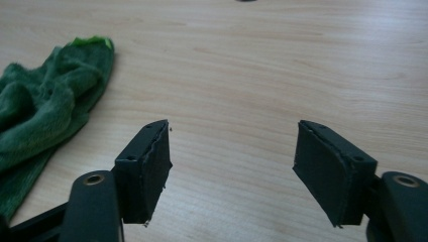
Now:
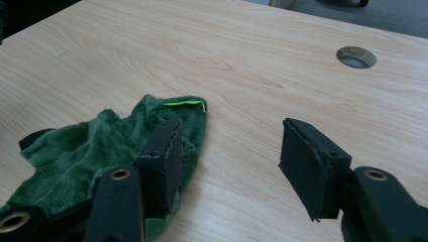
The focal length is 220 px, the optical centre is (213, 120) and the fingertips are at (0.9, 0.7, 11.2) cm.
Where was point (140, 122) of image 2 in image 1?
[51, 69]
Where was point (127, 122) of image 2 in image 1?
[37, 71]
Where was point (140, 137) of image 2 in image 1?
[51, 80]
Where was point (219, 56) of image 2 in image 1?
[130, 14]
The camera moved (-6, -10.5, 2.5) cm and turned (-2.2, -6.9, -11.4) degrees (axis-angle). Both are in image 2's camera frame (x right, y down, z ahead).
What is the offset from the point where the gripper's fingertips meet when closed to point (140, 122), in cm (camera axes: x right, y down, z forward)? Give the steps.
Same point in image 1: (51, 69)
Lens distortion: small
Corrected for the turn = (51, 69) rotated by (2.2, 6.9, 11.4) degrees = (100, 37)
Disparity in y = 37 − 122 = -85 px
Pixels from centre = 37 − 120 = -83 px
Depth = (focal length × move down − pixels from centre × move ahead) / disparity = (220 × (-10.5) − (-83) × 2.5) / (-85) = (-2310 − (-207.5)) / (-85) = -2102.5 / (-85) = 24.7 cm
Right of the camera = (x − centre x) × depth / focal length = (140 − 213) × 24.7 / 220 = -8.2 cm
Down from the camera = (y − centre y) × depth / focal length = (122 − 120) × 24.7 / 220 = 0.2 cm
Offset = (right, down, depth) − fingertips = (-8.2, 0.2, 24.7) − (0.9, 0.7, 11.2) = (-9.1, -0.5, 13.5) cm
Between the fingers? no
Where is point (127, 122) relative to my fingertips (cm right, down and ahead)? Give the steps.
Same point in image 1: (37, 71)
Lens distortion: small
Corrected for the turn = (37, 71) rotated by (2.2, 6.9, 11.4) degrees = (88, 37)
Disparity in y = 37 − 122 = -85 px
Pixels from centre = 37 − 120 = -83 px
Depth = (focal length × move down − pixels from centre × move ahead) / disparity = (220 × (-10.5) − (-83) × 2.5) / (-85) = (-2310 − (-207.5)) / (-85) = -2102.5 / (-85) = 24.7 cm
Right of the camera = (x − centre x) × depth / focal length = (127 − 213) × 24.7 / 220 = -9.7 cm
Down from the camera = (y − centre y) × depth / focal length = (122 − 120) × 24.7 / 220 = 0.2 cm
Offset = (right, down, depth) − fingertips = (-9.7, 0.2, 24.7) − (0.9, 0.7, 11.2) = (-10.6, -0.5, 13.5) cm
Between the fingers? no
